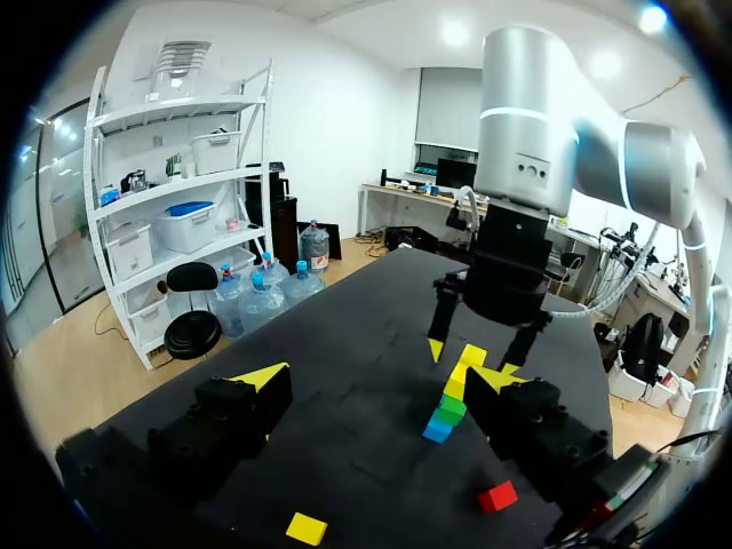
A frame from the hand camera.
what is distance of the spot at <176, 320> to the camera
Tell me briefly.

Depth: 2.8ft.

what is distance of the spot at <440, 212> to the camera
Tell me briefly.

Depth: 9.9ft.

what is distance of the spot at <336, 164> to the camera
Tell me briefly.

Depth: 7.5ft.

